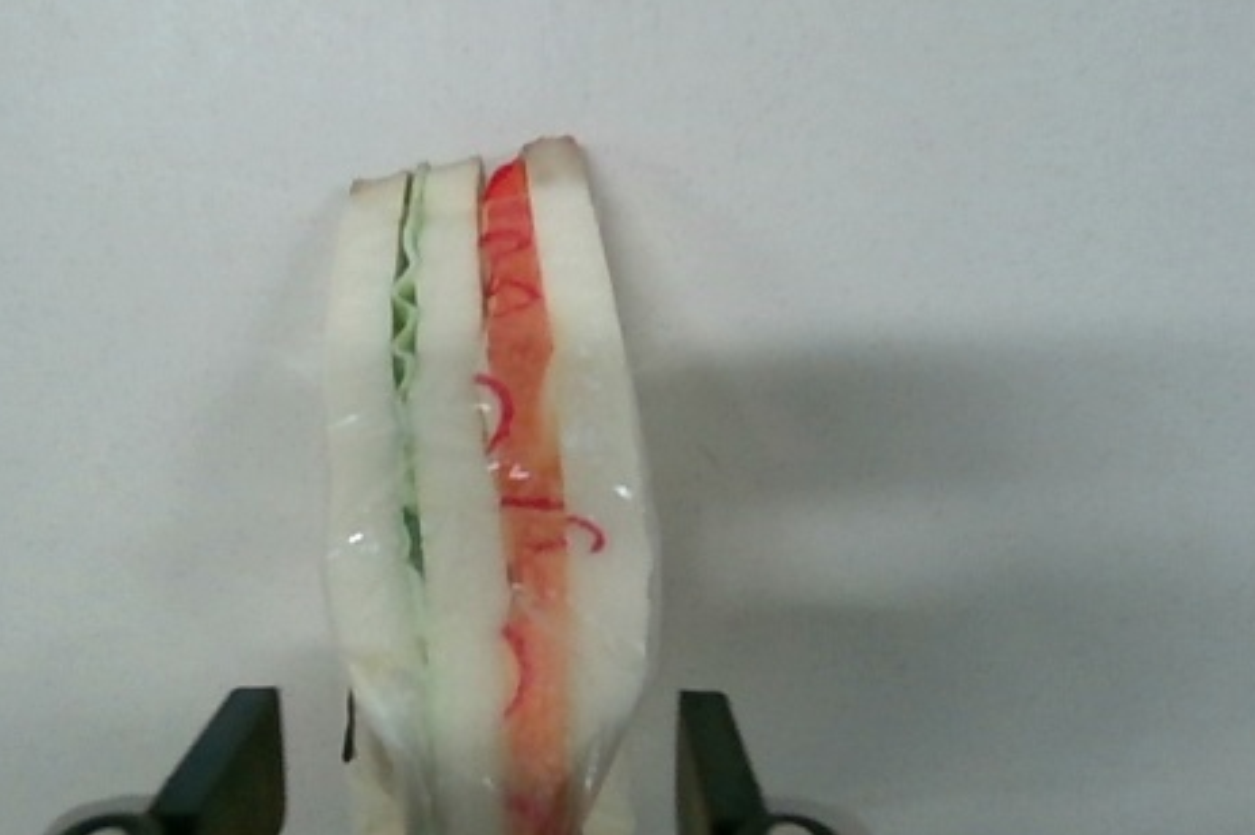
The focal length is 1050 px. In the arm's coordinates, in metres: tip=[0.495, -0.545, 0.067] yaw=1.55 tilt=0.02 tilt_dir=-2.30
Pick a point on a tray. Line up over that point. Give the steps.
Tray: at (985, 85)
Where the gripper would land: (485, 733)
Error right in the image: about 0.096 m
Error up in the image: about 0.104 m
Image right, in the arm's axes = (cos(yaw), sin(yaw)) = (cos(1.55), sin(1.55)) = (0.021, 1.000)
Image up, in the arm's axes = (-sin(yaw), cos(yaw)) = (-1.000, 0.021)
Move = error right * image right + error up * image up = 0.096 * (0.021, 1.000) + 0.104 * (-1.000, 0.021) = (-0.102, 0.098) m
Target = tip + move = (0.495, -0.545) + (-0.102, 0.098) = (0.393, -0.447) m
Length of the move = sqrt((-0.102)^2 + 0.098^2) = 0.141 m
Lined up already (within 0.02 m)? 0.141 >= 0.02, so no
